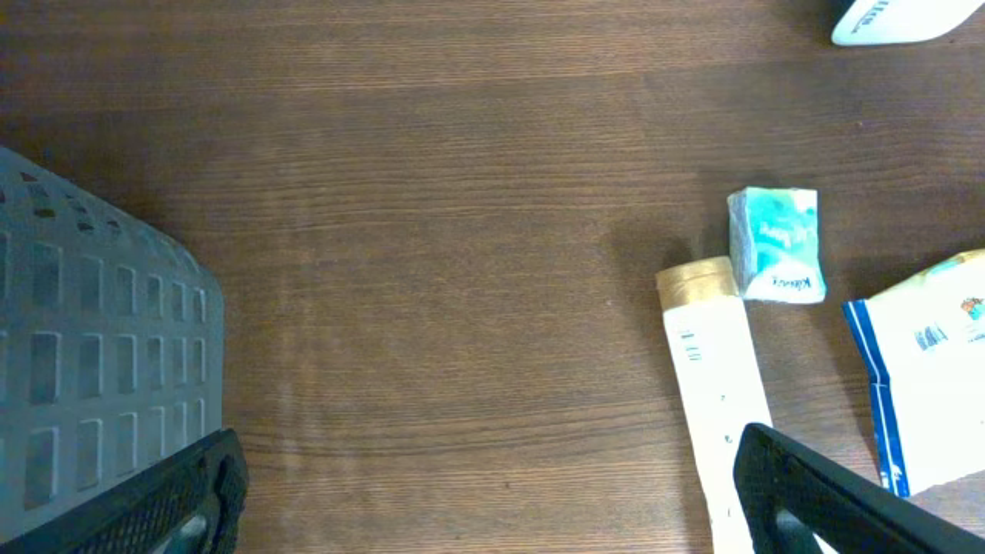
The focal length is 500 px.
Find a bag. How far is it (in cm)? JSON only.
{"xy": [931, 383], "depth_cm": 32.1}
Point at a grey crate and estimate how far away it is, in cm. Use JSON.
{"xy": [91, 354], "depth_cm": 20.7}
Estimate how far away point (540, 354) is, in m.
0.349
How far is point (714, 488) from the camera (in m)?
0.307
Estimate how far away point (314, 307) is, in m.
0.358
